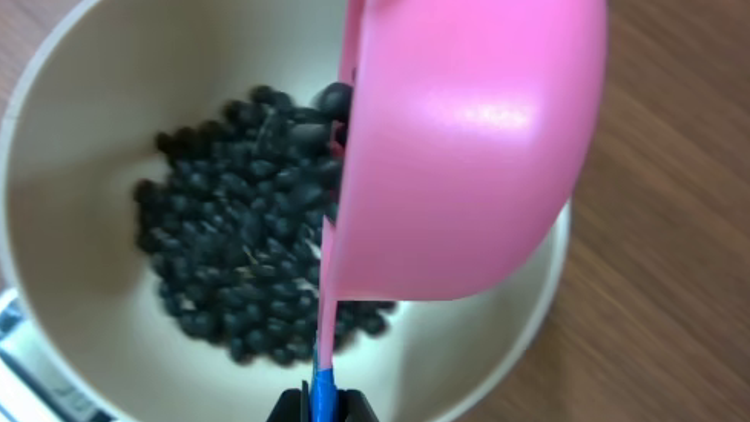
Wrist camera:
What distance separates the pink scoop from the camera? About 7.0 cm
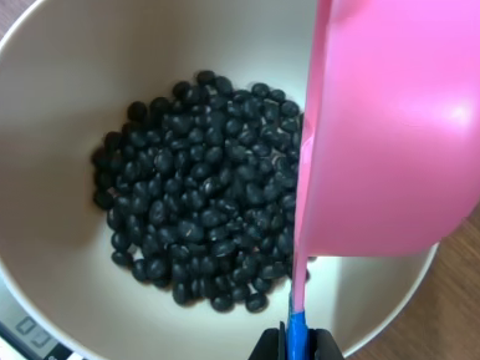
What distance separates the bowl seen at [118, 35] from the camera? About 17.1 cm
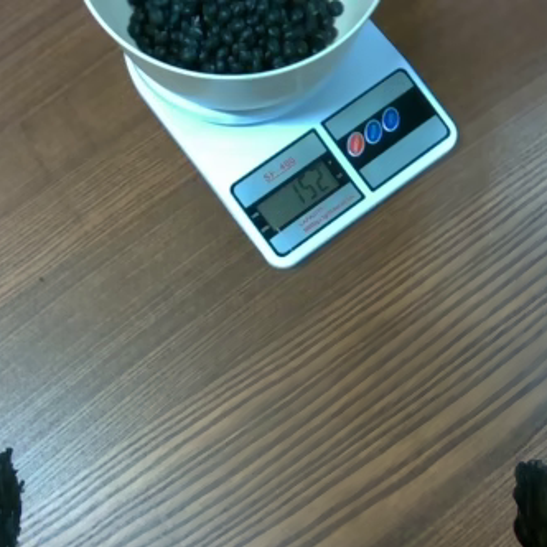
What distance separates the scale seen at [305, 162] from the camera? About 33.5 cm
